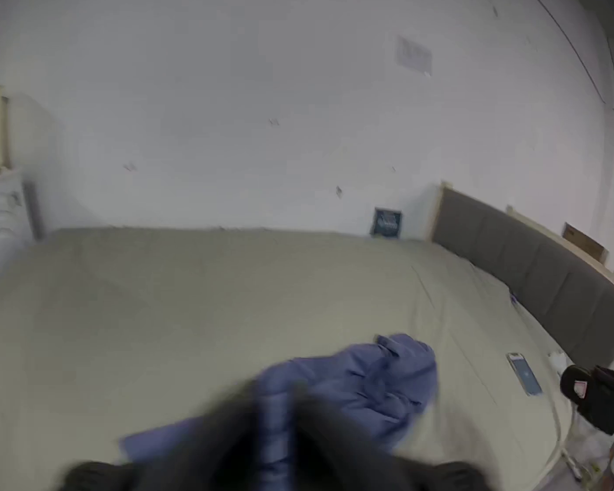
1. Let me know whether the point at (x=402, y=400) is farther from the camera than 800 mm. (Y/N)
N.
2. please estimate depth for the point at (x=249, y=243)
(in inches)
Around 43.3 in.
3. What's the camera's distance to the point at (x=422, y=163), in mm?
Around 1225 mm.
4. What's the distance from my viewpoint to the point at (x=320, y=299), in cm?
Around 72.4 cm.
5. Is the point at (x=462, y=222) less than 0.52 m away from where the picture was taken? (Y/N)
N.
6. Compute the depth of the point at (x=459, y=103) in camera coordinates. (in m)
Around 1.129 m.
